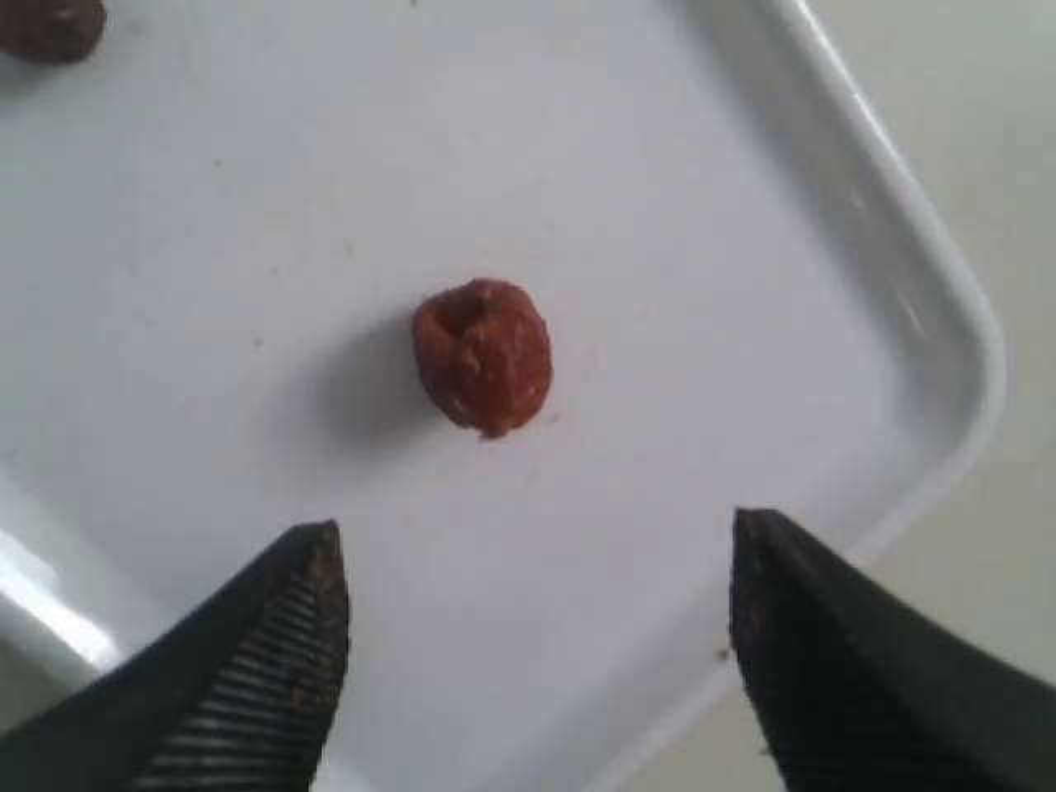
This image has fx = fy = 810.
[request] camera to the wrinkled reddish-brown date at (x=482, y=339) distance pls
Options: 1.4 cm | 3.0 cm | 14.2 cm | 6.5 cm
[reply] 14.2 cm
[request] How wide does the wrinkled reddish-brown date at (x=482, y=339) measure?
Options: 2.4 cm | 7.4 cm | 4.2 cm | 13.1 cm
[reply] 2.4 cm
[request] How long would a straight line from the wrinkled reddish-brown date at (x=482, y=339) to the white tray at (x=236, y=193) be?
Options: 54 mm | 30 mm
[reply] 54 mm
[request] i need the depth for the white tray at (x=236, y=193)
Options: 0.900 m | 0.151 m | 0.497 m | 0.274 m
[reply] 0.151 m
